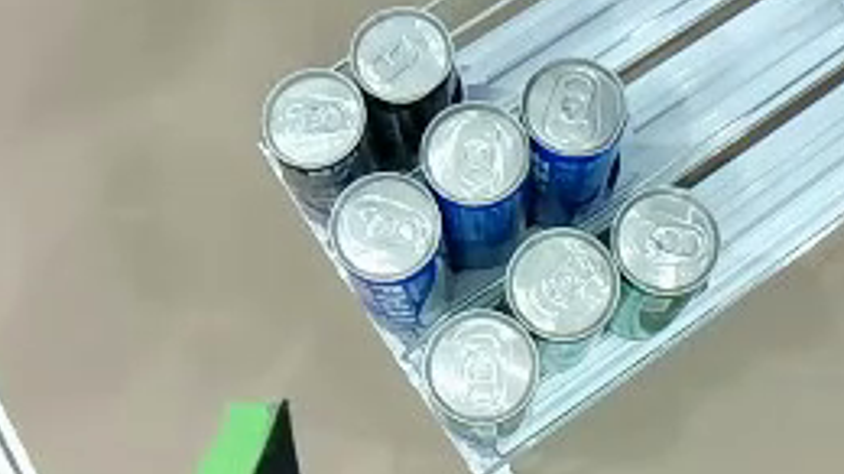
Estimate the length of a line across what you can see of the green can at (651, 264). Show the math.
Real span ~ 4.3 cm
Edge pixels: (618, 264), (712, 264)
Span in the image = 712 - 618 = 94 px
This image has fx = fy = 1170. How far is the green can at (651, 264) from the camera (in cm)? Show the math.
Distance from the camera = focal length * real span / span in the image = 1170 * 4.3 / 94 = 53.5 cm
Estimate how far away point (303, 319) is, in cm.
65.1
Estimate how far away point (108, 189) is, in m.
0.668
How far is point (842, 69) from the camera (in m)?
0.721
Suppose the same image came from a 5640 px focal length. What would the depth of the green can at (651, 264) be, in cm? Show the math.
Distance from the camera = focal length * real span / span in the image = 5640 * 4.3 / 94 = 258.0 cm
